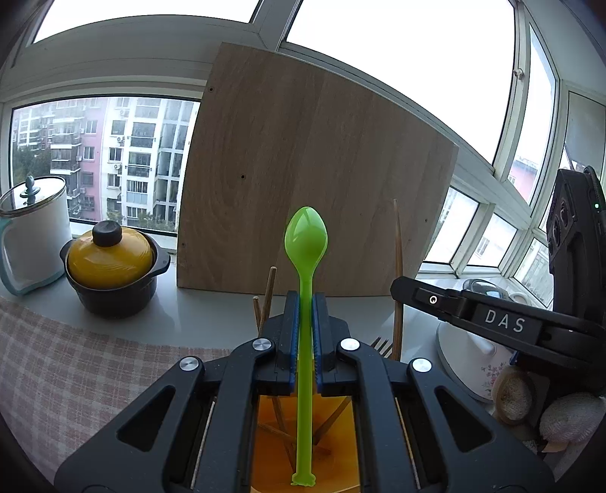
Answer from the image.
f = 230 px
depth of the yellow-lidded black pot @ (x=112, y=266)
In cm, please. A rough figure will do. Close to 23cm.
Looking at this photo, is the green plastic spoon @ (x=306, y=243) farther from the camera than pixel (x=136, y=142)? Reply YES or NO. NO
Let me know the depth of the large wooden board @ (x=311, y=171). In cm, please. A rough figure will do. It's roughly 37cm from the lens.
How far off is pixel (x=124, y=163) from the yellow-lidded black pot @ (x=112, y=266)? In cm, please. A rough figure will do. My estimate is 26cm.
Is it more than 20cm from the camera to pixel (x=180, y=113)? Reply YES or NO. YES
